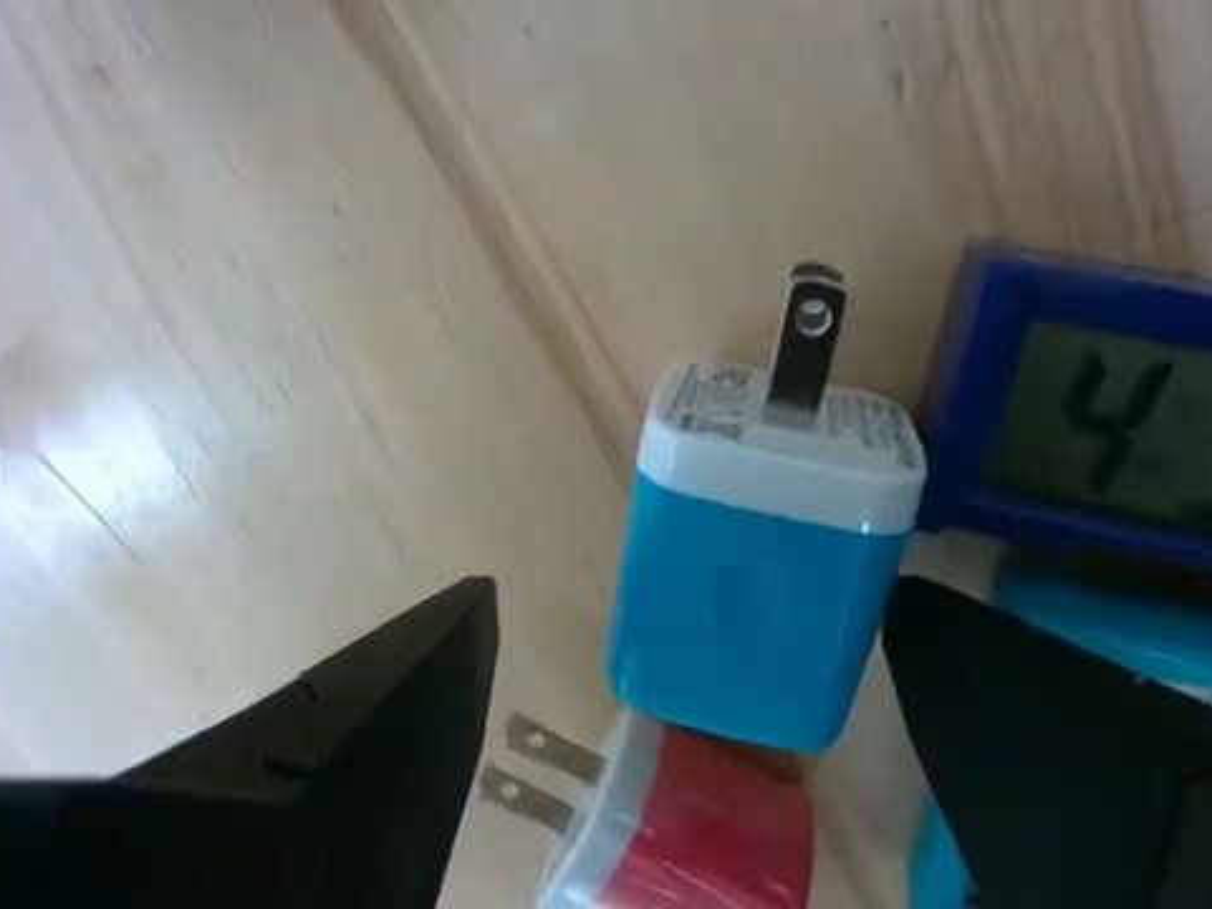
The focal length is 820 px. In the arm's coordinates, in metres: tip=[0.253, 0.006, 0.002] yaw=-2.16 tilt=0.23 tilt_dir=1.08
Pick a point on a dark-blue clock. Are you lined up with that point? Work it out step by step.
Dark-blue clock: pixel (1185, 455)
Going straight down, the gripper lands at: (699, 604)
Error right in the image ≈ 0.057 m
Error up in the image ≈ 0.023 m
Image right, in the arm's axes = (cos(yaw), sin(yaw)) = (cos(-2.16), sin(-2.16)) = (-0.556, -0.831)
Image up, in the arm's axes = (-sin(yaw), cos(yaw)) = (0.831, -0.556)
Move = error right * image right + error up * image up = 0.057 * (-0.556, -0.831) + 0.023 * (0.831, -0.556) = (-0.013, -0.060) m
Target = tip + move = (0.253, 0.006) + (-0.013, -0.060) = (0.240, -0.054) m
Distance to move = sqrt((-0.013)^2 + (-0.060)^2) = 0.061 m
Lined up (within 0.02 m)? 0.061 >= 0.02, so no
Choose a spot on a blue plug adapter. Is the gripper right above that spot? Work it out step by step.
Blue plug adapter: pixel (768, 569)
Going straight down, the gripper lands at: (699, 604)
Error right in the image ≈ 0.009 m
Error up in the image ≈ 0.015 m
Image right, in the arm's axes = (cos(yaw), sin(yaw)) = (cos(-2.16), sin(-2.16)) = (-0.556, -0.831)
Image up, in the arm's axes = (-sin(yaw), cos(yaw)) = (0.831, -0.556)
Move = error right * image right + error up * image up = 0.009 * (-0.556, -0.831) + 0.015 * (0.831, -0.556) = (0.007, -0.016) m
Target = tip + move = (0.253, 0.006) + (0.007, -0.016) = (0.260, -0.010) m
Distance to move = sqrt(0.007^2 + (-0.016)^2) = 0.017 m
Lined up (within 0.02 m)? 0.017 < 0.02, so yes
